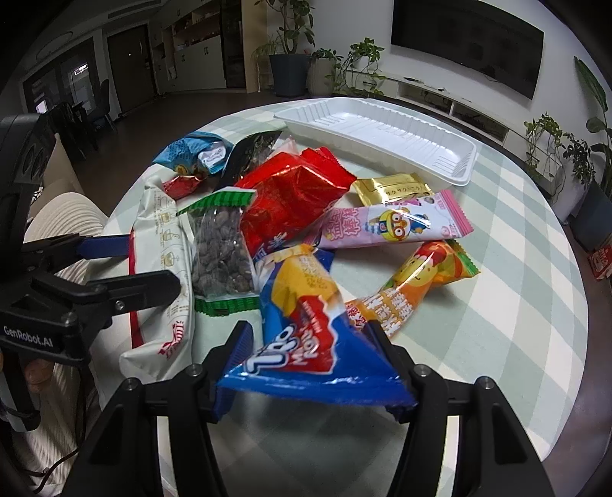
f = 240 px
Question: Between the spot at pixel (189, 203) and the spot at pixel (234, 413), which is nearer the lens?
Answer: spot at pixel (234, 413)

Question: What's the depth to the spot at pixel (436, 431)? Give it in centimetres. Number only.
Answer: 4.6

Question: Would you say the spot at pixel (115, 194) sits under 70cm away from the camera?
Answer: no

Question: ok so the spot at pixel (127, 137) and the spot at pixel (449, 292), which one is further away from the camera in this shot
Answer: spot at pixel (127, 137)

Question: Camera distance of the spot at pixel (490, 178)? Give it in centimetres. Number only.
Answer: 26.9

